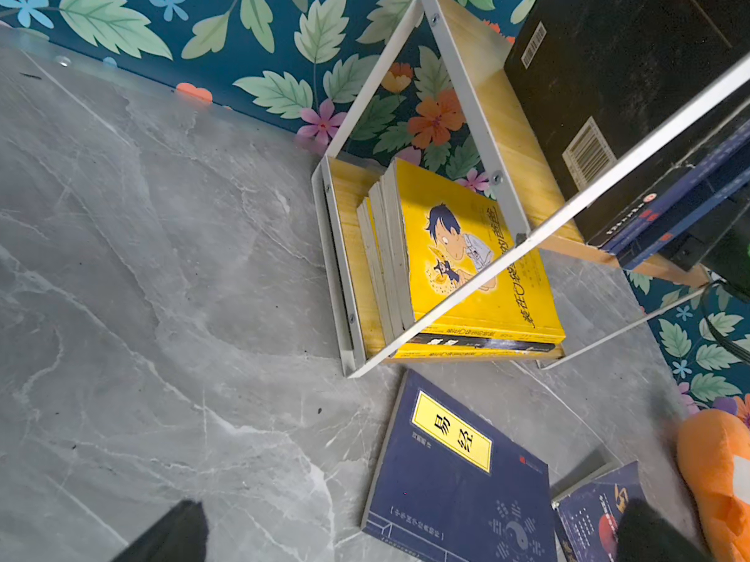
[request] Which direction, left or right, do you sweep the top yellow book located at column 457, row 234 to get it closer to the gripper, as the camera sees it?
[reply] left
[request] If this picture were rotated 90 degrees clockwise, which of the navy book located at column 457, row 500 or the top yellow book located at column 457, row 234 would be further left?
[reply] the navy book
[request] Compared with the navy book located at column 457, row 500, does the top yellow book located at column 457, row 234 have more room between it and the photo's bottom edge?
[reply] yes
